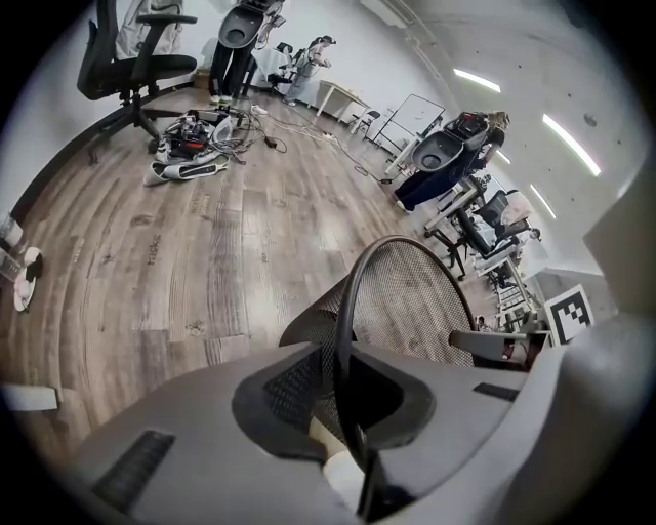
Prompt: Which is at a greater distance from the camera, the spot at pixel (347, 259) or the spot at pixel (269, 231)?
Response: spot at pixel (347, 259)

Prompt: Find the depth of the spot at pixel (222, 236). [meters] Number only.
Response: 0.443

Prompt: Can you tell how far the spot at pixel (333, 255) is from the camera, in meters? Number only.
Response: 0.651

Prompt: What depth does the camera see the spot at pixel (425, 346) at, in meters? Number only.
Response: 0.668

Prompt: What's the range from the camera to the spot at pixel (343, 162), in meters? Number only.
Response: 1.404

